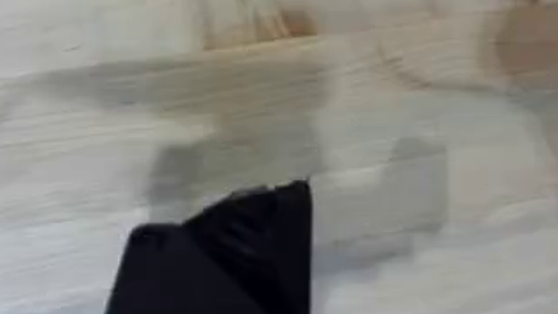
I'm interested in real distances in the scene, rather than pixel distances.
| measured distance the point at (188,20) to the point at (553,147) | 27 cm |
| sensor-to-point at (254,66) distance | 42 cm |
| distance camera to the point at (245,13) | 42 cm |
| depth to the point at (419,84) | 44 cm |
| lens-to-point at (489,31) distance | 44 cm |
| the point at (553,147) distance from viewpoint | 46 cm |
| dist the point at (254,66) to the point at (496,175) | 19 cm |
